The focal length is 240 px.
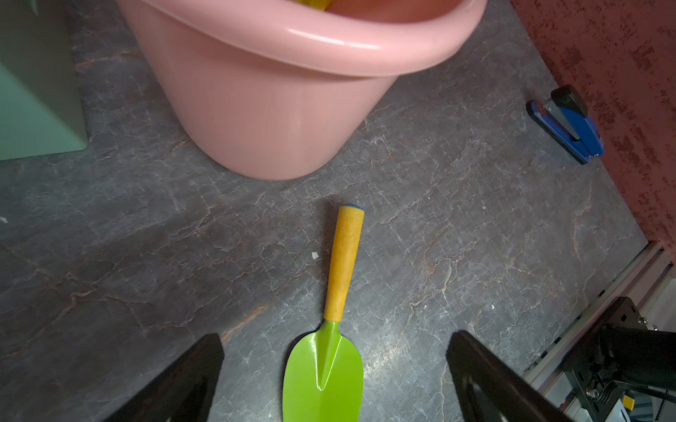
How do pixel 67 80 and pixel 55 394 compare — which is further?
pixel 67 80

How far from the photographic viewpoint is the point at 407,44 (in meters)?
0.087

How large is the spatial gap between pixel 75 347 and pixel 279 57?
232mm

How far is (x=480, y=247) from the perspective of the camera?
31.7 cm

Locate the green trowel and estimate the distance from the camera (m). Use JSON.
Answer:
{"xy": [324, 376], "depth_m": 0.210}

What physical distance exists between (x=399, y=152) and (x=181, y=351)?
11.81 inches

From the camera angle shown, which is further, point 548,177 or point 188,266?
point 548,177

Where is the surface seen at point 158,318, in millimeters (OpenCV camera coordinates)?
(-138, 80, 186)

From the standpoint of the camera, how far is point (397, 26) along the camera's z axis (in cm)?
8.5

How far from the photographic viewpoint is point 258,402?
0.192 metres

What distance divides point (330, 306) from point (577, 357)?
349mm

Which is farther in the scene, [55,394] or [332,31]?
[55,394]

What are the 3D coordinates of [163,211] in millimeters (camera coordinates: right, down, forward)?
(-149, 1, 207)

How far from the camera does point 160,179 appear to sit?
0.213m

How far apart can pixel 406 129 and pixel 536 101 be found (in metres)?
0.326

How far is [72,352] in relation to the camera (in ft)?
0.541

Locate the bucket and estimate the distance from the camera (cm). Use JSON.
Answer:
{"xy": [263, 109], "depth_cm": 12.5}

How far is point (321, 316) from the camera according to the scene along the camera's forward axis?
226 mm

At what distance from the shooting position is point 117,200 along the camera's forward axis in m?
0.198

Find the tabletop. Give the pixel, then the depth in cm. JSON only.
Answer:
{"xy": [145, 256], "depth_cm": 19.4}
